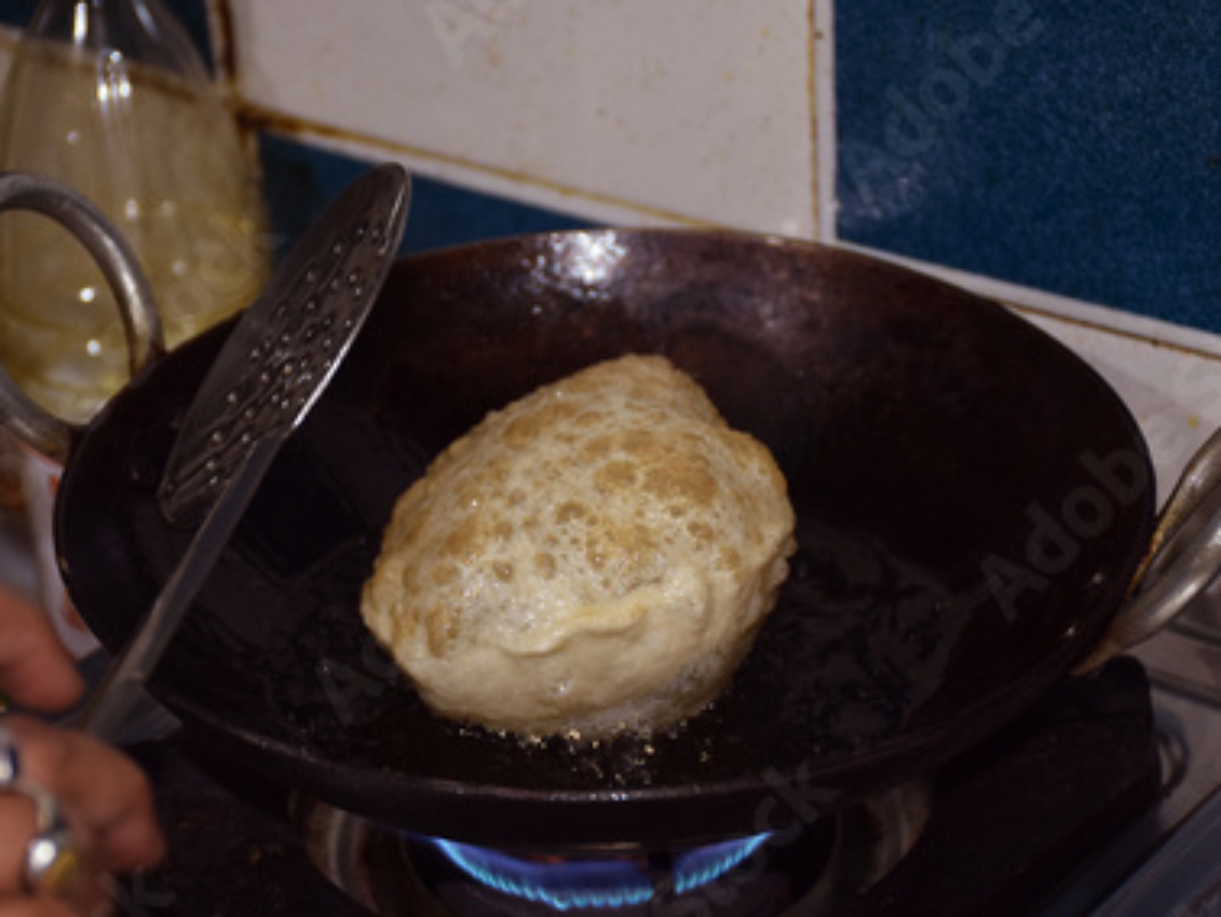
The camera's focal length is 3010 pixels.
the golden fried bread near (584, 558) grip opening (inches)	3.9
the silver ring on finger near (50, 847) max extent (inches)	0.9
nearer to lens (the silver ring on finger near (50, 847) / the black wok near (791, 358))	silver ring on finger
measured depth of the stove burner near (616, 886) (inches)	27.3
the slotted skimmer spoon near (260, 406) distance to camera (inches)	28.2
